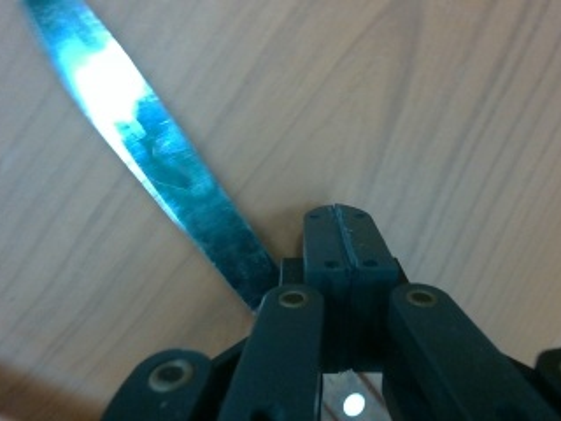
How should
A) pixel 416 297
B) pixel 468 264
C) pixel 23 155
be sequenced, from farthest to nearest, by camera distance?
pixel 468 264, pixel 23 155, pixel 416 297

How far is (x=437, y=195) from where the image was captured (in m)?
0.123

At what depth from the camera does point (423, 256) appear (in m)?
0.123

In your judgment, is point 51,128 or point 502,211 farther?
point 502,211

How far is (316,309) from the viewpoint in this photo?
2.58 inches

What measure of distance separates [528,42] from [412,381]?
124 mm

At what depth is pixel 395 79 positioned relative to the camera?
0.390 feet

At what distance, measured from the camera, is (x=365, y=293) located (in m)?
0.076

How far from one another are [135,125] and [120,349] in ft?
0.203

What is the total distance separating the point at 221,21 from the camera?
0.358 feet

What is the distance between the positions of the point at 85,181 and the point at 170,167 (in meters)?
0.022

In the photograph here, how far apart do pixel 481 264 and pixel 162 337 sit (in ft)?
0.346

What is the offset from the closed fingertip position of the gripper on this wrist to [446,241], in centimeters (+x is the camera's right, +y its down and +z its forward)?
(3.9, 0.3, 1.1)

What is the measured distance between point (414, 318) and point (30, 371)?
3.95 inches

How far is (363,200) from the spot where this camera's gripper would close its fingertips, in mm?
16

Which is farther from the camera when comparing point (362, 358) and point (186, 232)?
point (186, 232)

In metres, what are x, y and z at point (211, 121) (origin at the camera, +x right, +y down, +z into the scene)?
(-0.020, -0.025, 0.110)

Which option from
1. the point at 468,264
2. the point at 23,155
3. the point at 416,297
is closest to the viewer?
the point at 416,297

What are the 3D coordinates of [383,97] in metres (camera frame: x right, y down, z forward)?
(0.033, -0.036, 0.118)

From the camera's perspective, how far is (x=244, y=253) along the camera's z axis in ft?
0.368

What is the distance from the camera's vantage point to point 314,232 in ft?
0.286

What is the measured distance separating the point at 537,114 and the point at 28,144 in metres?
0.159

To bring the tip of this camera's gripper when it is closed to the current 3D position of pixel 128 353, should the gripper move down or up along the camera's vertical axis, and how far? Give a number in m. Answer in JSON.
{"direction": "down", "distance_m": 0.032}

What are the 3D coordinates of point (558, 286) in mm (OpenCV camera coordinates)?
(102, 28, 132)

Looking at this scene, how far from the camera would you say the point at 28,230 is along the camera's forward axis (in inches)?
4.05

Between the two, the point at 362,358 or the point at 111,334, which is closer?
the point at 362,358

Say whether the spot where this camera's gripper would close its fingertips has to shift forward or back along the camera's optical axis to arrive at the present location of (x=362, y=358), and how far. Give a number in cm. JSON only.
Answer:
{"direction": "back", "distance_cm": 3.3}
